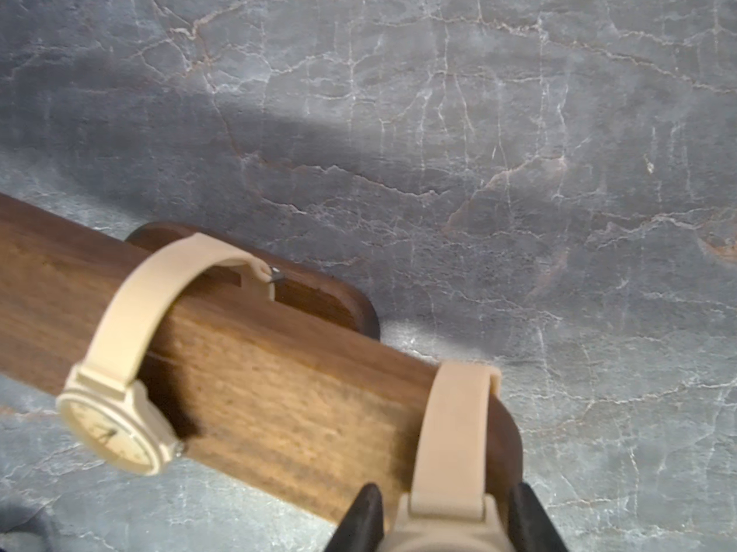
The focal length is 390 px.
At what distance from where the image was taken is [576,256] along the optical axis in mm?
164

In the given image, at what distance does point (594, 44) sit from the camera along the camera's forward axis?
162 mm

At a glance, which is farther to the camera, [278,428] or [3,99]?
[3,99]

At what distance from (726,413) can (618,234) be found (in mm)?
88

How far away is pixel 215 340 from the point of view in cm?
10.9

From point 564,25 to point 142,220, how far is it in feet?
0.74

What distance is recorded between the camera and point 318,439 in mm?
102

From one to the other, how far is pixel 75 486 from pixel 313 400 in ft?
0.69

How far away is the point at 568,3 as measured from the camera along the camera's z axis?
0.17m

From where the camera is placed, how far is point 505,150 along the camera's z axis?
0.569 feet

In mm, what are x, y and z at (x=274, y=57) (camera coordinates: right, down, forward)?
(-43, -99, 207)

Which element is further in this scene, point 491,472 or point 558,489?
point 558,489

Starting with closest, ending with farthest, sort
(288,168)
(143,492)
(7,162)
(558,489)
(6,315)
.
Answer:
(6,315)
(558,489)
(288,168)
(143,492)
(7,162)

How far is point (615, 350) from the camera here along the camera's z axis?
0.16 m

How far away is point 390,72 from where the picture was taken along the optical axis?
189mm

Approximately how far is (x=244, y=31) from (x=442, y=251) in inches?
5.58

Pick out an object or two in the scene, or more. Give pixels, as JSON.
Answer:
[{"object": "beige strap", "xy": [452, 431]}]

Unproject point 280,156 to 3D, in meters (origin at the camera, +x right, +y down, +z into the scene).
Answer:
(-0.040, -0.054, 0.206)
